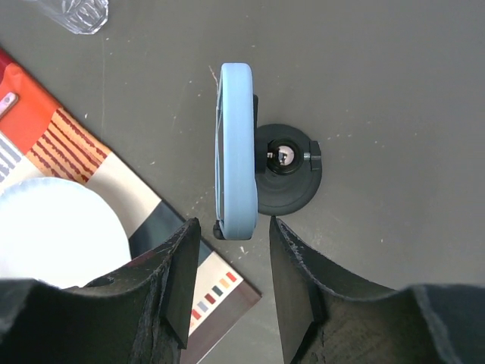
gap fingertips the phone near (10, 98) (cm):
41
